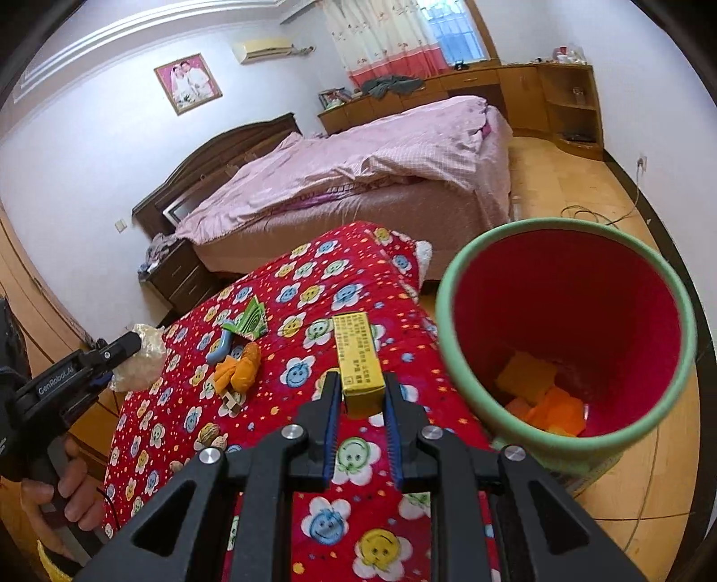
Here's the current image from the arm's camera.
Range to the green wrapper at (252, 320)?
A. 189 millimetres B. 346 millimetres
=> B
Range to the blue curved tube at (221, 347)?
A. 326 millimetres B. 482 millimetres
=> A
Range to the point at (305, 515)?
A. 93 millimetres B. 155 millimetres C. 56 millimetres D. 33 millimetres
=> B
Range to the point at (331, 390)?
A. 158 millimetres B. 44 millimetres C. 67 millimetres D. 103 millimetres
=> D
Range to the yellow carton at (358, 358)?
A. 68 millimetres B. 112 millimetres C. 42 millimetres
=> B
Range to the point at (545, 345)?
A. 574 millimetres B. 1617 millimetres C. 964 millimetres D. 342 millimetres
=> D
